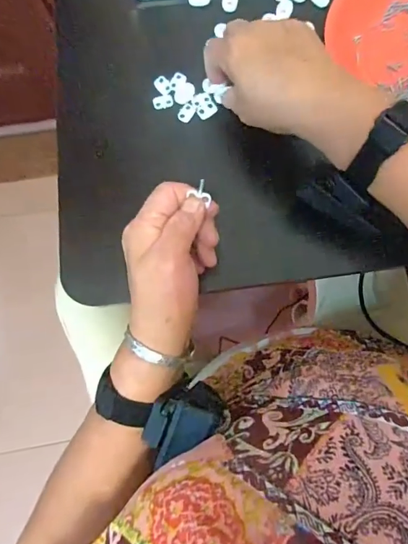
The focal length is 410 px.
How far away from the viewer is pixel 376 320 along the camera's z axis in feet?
1.751

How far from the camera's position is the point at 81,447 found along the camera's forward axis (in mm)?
329

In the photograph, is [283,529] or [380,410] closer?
[283,529]

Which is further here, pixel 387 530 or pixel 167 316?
pixel 167 316

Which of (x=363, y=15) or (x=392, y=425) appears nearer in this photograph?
(x=392, y=425)

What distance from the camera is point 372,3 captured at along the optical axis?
0.381m

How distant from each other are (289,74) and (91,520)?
350mm

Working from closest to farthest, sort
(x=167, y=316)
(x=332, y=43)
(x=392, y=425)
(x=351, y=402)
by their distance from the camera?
(x=392, y=425), (x=351, y=402), (x=167, y=316), (x=332, y=43)

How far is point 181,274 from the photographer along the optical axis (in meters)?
0.280

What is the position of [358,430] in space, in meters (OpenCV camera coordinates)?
(0.088, 0.089, 0.233)

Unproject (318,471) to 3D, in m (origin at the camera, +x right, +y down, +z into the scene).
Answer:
(0.062, 0.105, 0.223)

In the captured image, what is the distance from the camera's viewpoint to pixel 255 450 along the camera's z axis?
25.1 cm

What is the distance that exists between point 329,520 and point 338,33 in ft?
1.283

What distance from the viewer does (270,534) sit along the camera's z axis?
20.4 centimetres

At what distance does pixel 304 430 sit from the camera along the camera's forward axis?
9.87 inches

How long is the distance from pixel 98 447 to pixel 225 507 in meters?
0.133

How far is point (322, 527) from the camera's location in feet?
0.653

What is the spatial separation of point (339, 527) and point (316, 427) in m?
0.058

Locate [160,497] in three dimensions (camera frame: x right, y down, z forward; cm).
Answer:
(-2.3, 12.5, 24.3)

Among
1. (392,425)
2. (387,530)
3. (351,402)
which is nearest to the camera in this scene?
(387,530)

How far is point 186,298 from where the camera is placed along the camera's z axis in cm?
28.9

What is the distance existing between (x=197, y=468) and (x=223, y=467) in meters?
0.015

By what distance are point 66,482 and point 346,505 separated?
0.213m
